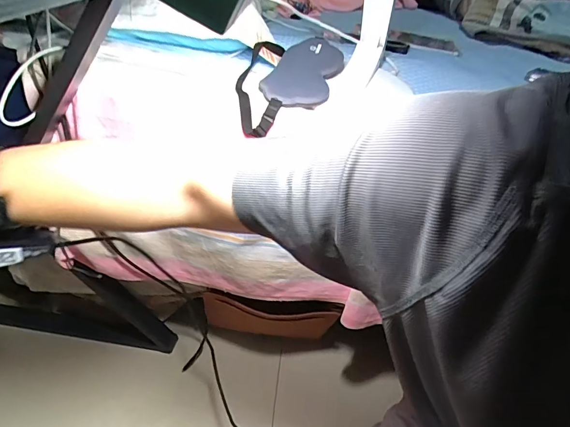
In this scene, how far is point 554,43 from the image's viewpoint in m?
1.006

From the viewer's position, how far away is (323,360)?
867 millimetres

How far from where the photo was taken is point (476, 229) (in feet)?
0.636

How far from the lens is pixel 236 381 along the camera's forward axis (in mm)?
772

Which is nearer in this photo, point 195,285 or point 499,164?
point 499,164

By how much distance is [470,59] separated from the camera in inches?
32.15

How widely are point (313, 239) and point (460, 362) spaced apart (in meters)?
0.121

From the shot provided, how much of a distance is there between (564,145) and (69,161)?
35.9cm

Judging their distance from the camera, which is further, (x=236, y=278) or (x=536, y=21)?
(x=536, y=21)

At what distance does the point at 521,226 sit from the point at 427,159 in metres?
0.060

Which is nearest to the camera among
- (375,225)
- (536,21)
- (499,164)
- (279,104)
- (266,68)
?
(499,164)

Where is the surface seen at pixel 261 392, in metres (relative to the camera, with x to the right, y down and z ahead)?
(-0.048, 0.367, 0.775)

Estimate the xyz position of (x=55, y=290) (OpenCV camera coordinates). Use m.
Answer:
(-0.466, 0.155, 0.767)

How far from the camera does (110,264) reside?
643mm

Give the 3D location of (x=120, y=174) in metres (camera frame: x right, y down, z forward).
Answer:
(-0.247, -0.058, 0.567)

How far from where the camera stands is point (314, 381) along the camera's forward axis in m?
0.823

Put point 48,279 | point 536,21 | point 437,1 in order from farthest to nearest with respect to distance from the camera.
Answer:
point 437,1
point 536,21
point 48,279

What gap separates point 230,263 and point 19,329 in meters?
0.549

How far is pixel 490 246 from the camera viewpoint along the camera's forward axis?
188 mm

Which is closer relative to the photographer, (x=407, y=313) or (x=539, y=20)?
(x=407, y=313)

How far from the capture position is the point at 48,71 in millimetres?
491

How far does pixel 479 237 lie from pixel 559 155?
5.2 cm

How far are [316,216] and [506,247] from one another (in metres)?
0.120
